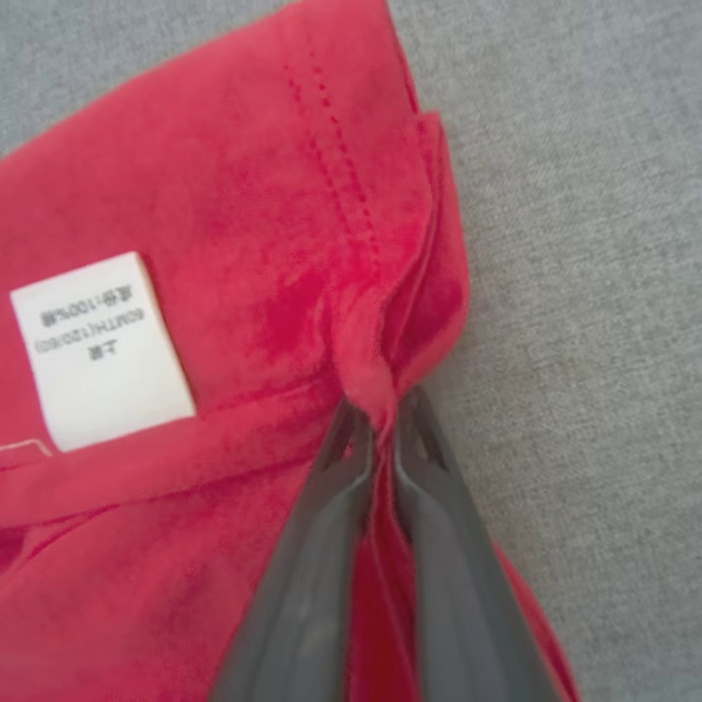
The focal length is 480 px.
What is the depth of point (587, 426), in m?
0.095
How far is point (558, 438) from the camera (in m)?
0.096
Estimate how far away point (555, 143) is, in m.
0.101
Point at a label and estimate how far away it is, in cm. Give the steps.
Pixel: (110, 379)
Edge pixels: (75, 270), (125, 434)
Apparent size = sqrt((125 - 75)**2 + (434 - 270)**2) = 171 px
Real size ~ 3.4 cm
Distance = focal length * real size / apparent size = 480 * 3.4 / 171 = 9.5 cm
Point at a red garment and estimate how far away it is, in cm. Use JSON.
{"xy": [249, 168], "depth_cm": 8.7}
